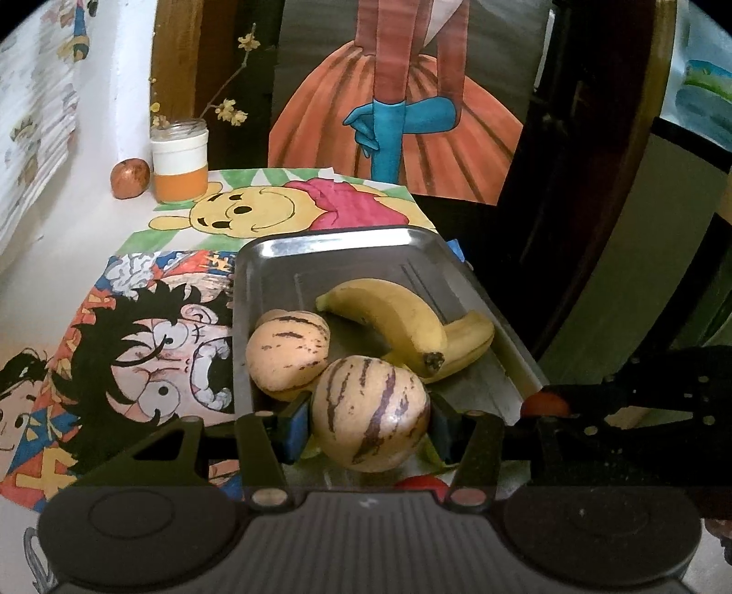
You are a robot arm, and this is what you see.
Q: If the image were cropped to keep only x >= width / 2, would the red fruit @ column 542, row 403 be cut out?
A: no
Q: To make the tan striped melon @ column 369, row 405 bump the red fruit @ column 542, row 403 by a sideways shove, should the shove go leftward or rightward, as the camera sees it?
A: rightward
